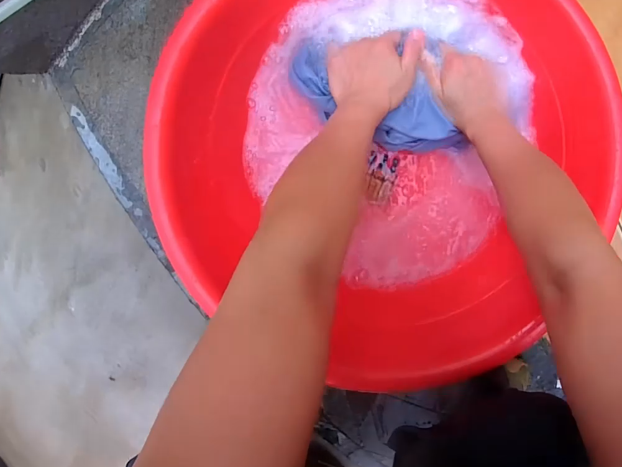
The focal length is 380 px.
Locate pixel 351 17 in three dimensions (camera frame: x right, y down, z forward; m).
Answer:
(0.039, -0.245, 0.382)

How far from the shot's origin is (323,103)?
0.42m

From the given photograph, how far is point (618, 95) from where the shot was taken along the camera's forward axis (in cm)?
26.8

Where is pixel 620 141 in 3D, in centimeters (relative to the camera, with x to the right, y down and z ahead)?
(30.6, -8.9, 27.9)

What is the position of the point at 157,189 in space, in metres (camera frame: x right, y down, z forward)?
(-0.152, -0.040, 0.351)

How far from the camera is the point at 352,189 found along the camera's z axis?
29.6 centimetres

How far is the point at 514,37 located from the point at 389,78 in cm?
16.0

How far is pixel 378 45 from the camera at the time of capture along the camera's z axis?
371mm

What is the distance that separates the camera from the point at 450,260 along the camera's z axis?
0.47m

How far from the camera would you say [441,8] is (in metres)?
0.35

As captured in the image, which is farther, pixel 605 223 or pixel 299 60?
pixel 299 60

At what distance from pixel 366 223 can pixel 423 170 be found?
3.90 inches

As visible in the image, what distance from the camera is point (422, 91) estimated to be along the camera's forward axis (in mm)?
388

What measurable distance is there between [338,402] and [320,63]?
0.51m

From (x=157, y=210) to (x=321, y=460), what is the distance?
0.54m

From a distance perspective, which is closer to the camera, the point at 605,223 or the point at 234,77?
the point at 605,223

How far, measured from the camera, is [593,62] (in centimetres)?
27.2

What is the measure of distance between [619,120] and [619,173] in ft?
0.18

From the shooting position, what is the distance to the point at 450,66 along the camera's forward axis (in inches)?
14.70

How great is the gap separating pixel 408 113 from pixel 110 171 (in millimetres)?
465

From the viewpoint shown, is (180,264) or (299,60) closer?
(180,264)
